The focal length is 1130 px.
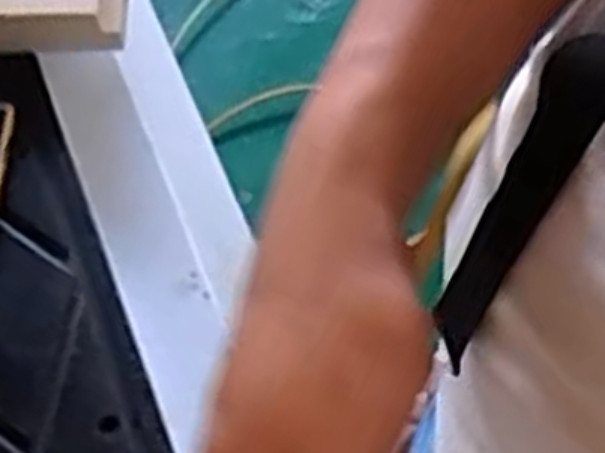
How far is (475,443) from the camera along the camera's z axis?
0.488m

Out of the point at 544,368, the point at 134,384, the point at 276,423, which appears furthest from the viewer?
the point at 134,384

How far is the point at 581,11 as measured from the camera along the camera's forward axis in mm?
437

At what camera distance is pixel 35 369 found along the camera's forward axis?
1.985 ft

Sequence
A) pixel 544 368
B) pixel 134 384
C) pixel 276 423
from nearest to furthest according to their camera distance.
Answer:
pixel 276 423
pixel 544 368
pixel 134 384

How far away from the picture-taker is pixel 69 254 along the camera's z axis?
64.4cm

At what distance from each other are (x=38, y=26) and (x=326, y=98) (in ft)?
1.226

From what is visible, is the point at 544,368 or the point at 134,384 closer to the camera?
the point at 544,368

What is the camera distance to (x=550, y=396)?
40.8cm

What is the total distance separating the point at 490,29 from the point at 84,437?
32.4cm

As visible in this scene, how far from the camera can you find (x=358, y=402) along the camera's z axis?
1.109 feet

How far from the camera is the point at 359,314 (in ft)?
1.104

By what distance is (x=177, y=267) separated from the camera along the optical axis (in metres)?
0.668

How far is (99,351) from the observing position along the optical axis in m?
0.618

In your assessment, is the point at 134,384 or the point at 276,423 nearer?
the point at 276,423

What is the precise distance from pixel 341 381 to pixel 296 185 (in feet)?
0.210

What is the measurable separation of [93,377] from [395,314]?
0.307m

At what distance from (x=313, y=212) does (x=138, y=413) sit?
0.938ft

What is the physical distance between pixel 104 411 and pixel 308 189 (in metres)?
0.289

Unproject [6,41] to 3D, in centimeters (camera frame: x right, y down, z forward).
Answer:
(-18.1, -11.4, 69.6)

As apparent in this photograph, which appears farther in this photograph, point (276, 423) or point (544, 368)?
point (544, 368)

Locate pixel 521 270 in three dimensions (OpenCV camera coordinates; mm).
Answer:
(79, 16, 407)

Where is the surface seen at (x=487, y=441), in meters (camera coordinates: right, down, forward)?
(0.078, 0.090, 0.476)
